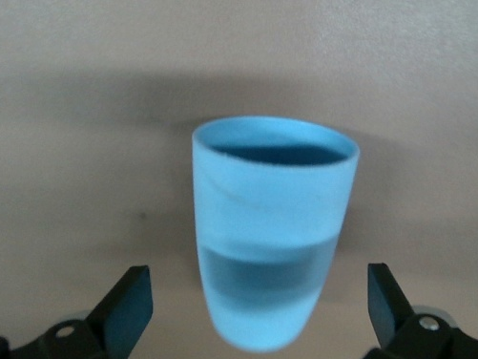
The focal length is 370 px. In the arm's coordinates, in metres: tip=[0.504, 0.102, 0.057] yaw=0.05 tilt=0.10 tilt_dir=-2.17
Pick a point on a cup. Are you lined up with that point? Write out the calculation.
Cup: pixel (268, 242)
Where the gripper would land: (262, 265)
Gap right in the image ≈ 0.004 m
Gap up in the image ≈ 0.012 m
Image right, in the arm's axes = (cos(yaw), sin(yaw)) = (cos(0.05), sin(0.05)) = (0.999, 0.050)
Image up, in the arm's axes = (-sin(yaw), cos(yaw)) = (-0.050, 0.999)
Move = gap right · image right + gap up · image up = 0.004 · (0.999, 0.050) + 0.012 · (-0.050, 0.999) = (0.003, 0.012) m
New position = tip + move = (0.504, 0.102) + (0.003, 0.012) = (0.507, 0.114) m
Length of the move = √(0.003² + 0.012²) = 0.012 m
Lined up (within 0.02 m)? 0.012 < 0.02, so yes
